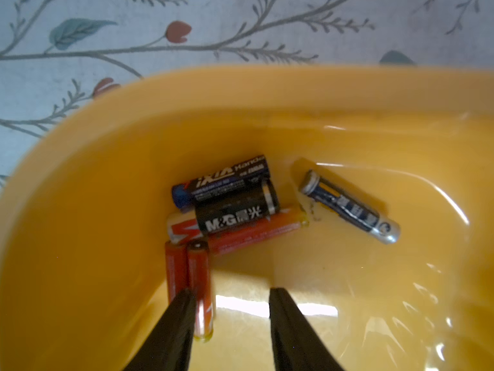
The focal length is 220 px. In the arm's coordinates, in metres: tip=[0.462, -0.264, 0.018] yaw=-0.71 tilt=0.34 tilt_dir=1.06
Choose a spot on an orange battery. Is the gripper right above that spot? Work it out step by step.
Orange battery: at (199, 283)
Going straight down, the gripper lands at: (239, 296)
Error right in the image ≈ -0.016 m
Error up in the image ≈ 0.008 m
Image right, in the arm's axes = (cos(yaw), sin(yaw)) = (cos(-0.71), sin(-0.71)) = (0.758, -0.652)
Image up, in the arm's axes = (-sin(yaw), cos(yaw)) = (0.652, 0.758)
Move = error right × image right + error up × image up = -0.016 × (0.758, -0.652) + 0.008 × (0.652, 0.758) = (-0.007, 0.016) m
New position = tip + move = (0.462, -0.264) + (-0.007, 0.016) = (0.455, -0.248) m
Length of the move = √((-0.007)² + 0.016²) = 0.017 m
Lined up (within 0.02 m)? 0.017 < 0.02, so yes
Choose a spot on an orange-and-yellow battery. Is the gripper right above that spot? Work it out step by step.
Orange-and-yellow battery: at (176, 256)
Going straight down, the gripper lands at: (239, 296)
Error right in the image ≈ -0.026 m
Error up in the image ≈ 0.020 m
Image right, in the arm's axes = (cos(yaw), sin(yaw)) = (cos(-0.71), sin(-0.71)) = (0.758, -0.652)
Image up, in the arm's axes = (-sin(yaw), cos(yaw)) = (0.652, 0.758)
Move = error right × image right + error up × image up = -0.026 × (0.758, -0.652) + 0.020 × (0.652, 0.758) = (-0.007, 0.032) m
New position = tip + move = (0.462, -0.264) + (-0.007, 0.032) = (0.455, -0.232) m
Length of the move = √((-0.007)² + 0.032²) = 0.033 m
Lined up (within 0.02 m)? 0.033 ≥ 0.02, so no
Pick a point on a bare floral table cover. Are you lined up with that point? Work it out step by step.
Bare floral table cover: at (43, 46)
Going straight down, the gripper lands at: (239, 296)
Error right in the image ≈ -0.087 m
Error up in the image ≈ 0.104 m
Image right, in the arm's axes = (cos(yaw), sin(yaw)) = (cos(-0.71), sin(-0.71)) = (0.758, -0.652)
Image up, in the arm's axes = (-sin(yaw), cos(yaw)) = (0.652, 0.758)
Move = error right × image right + error up × image up = -0.087 × (0.758, -0.652) + 0.104 × (0.652, 0.758) = (0.002, 0.136) m
New position = tip + move = (0.462, -0.264) + (0.002, 0.136) = (0.464, -0.128) m
Length of the move = √(0.002² + 0.136²) = 0.136 m
Lined up (within 0.02 m)? 0.136 ≥ 0.02, so no
